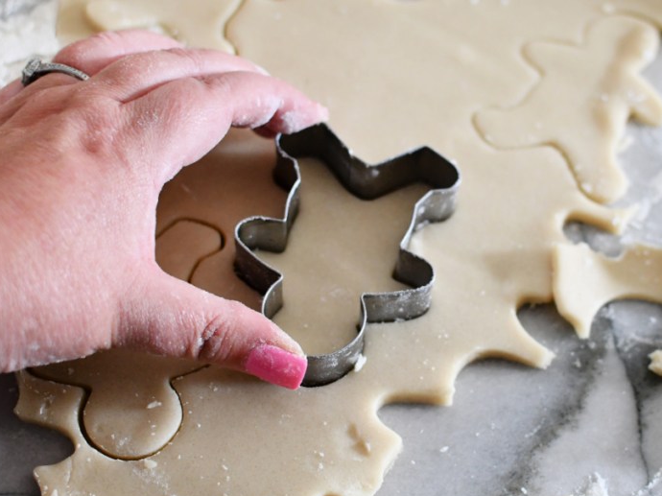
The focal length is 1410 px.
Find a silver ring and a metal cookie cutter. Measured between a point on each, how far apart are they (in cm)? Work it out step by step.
Silver ring: at (46, 69), depth ~ 39.6 cm
Metal cookie cutter: at (363, 189), depth ~ 42.3 cm
Gap across the image ~ 9.3 cm
Depth gap = 42.3 - 39.6 = 2.7 cm
Distance = sqrt(gap across the image**2 + depth gap**2) = sqrt(9.3**2 + 2.7**2) = 9.7 cm
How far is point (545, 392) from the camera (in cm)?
39.9
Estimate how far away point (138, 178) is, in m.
0.367
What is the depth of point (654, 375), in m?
0.407
